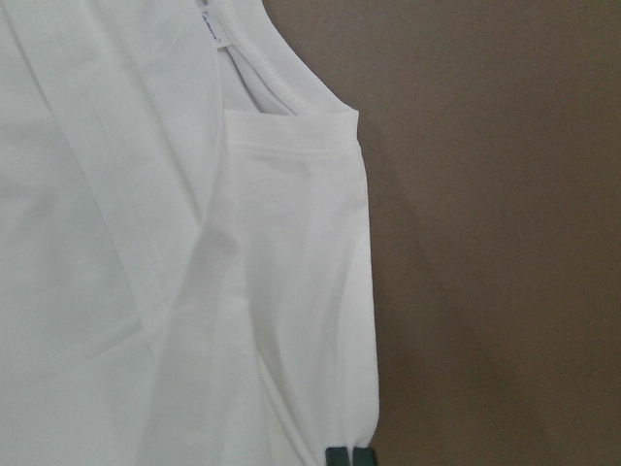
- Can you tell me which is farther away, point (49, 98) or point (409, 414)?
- Point (49, 98).
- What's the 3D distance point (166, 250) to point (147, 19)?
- 5.5 in.
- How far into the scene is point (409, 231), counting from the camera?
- 9.3 in.
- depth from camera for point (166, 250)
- 9.1 in.
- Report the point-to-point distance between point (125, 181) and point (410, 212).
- 6.1 in.
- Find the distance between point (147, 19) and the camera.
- 10.4 in.
